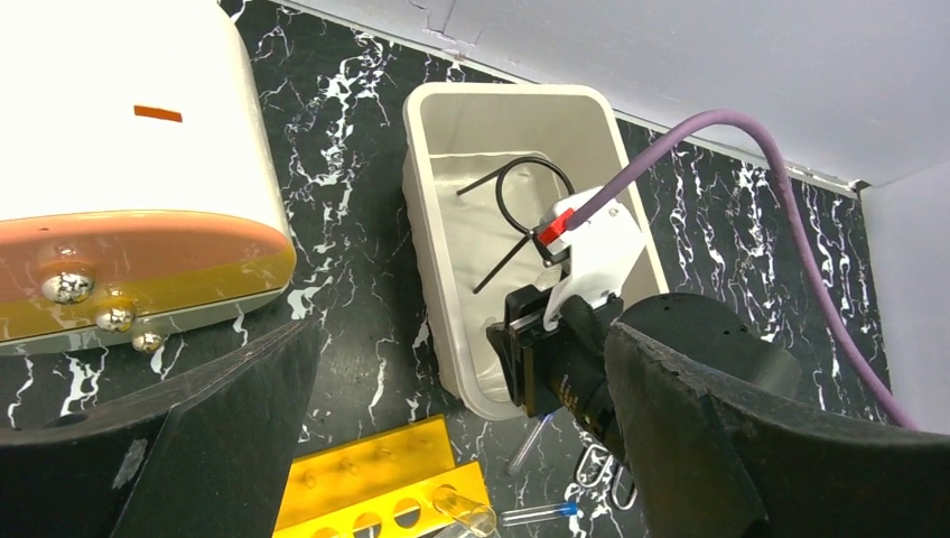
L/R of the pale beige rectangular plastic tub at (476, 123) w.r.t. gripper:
right
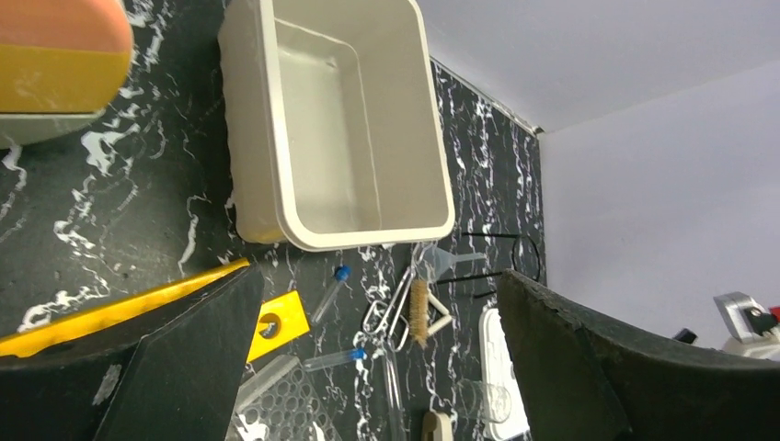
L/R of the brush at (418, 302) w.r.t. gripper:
right
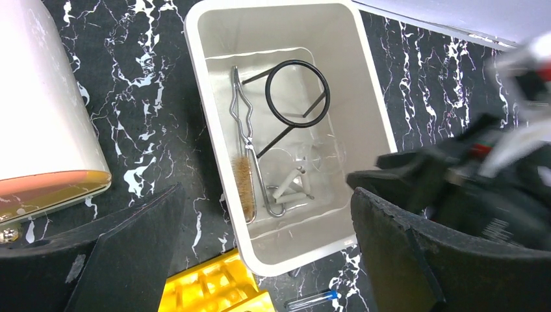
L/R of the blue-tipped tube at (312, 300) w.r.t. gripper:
right
